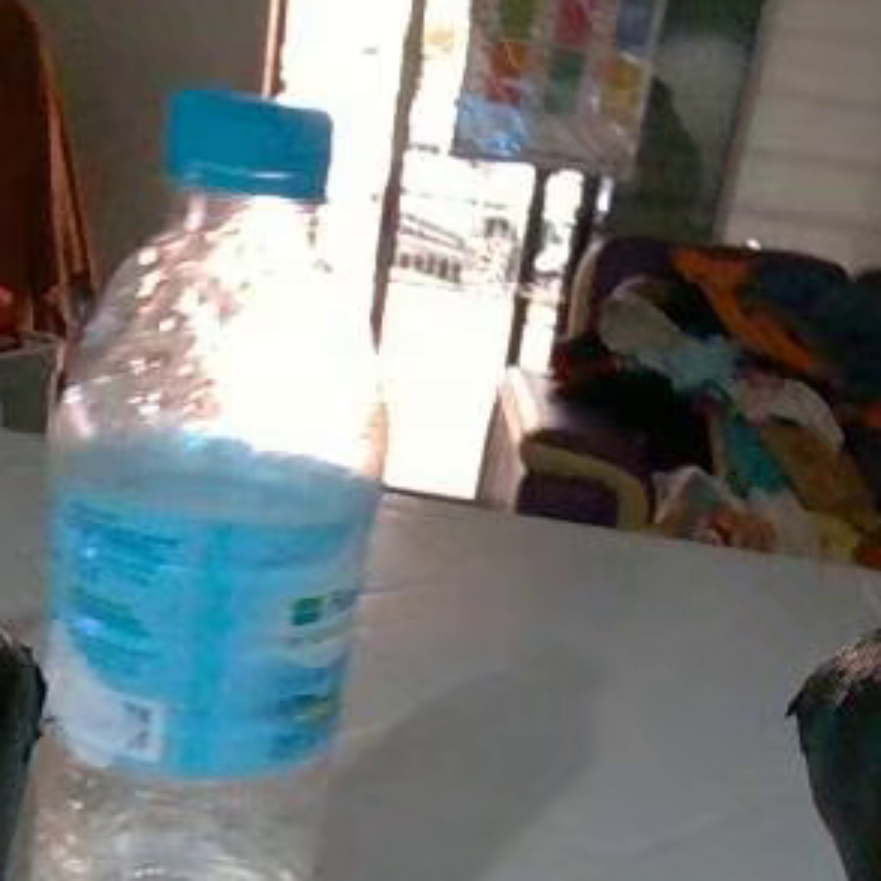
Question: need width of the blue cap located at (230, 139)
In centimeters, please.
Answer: 1.7 cm

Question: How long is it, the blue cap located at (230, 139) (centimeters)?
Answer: 3.0 cm

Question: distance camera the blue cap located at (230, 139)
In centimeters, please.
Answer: 21.8 cm

